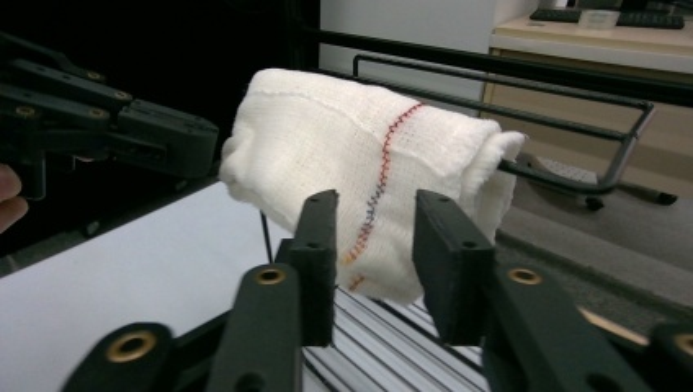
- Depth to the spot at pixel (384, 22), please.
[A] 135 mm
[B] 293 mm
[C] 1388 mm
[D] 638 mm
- [C] 1388 mm
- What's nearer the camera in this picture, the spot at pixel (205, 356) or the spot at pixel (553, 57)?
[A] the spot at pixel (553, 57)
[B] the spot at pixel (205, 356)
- [B] the spot at pixel (205, 356)
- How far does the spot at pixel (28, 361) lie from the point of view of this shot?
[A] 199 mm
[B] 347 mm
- [B] 347 mm
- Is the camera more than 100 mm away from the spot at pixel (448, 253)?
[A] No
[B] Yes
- [A] No
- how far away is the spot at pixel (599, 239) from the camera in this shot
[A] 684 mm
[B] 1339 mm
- [B] 1339 mm
